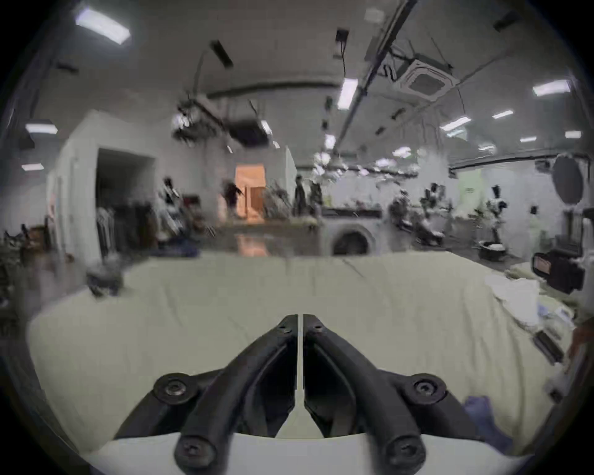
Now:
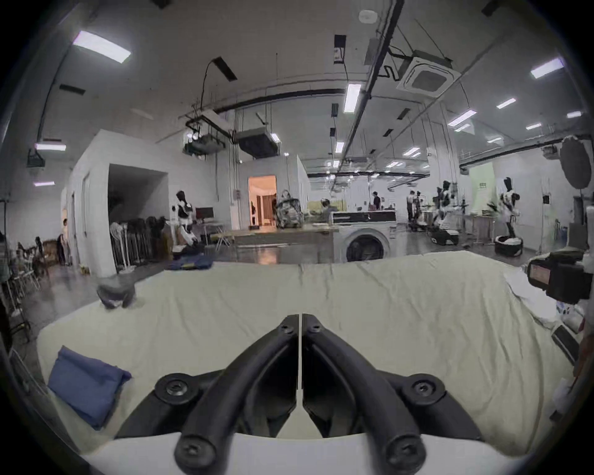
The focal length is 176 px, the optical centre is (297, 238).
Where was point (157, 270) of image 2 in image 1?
[142, 258]
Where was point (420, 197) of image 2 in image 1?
[407, 197]
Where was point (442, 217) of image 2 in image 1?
[427, 218]
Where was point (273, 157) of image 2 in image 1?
[263, 147]
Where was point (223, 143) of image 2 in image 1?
[213, 130]
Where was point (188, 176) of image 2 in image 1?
[176, 162]
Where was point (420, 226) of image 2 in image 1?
[405, 225]
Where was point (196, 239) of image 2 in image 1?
[182, 228]
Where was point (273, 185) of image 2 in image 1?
[261, 175]
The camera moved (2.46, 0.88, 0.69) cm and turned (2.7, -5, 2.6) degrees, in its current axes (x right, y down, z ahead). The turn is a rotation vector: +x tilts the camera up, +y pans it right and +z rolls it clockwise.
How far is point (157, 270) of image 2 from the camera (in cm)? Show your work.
In image 1: (142, 258)
Lens distortion: too large to triangulate
Depth by eye ≈ 286.3 cm
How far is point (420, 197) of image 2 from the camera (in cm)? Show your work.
In image 1: (407, 197)
Lens distortion: too large to triangulate
Depth by eye ≈ 569.7 cm
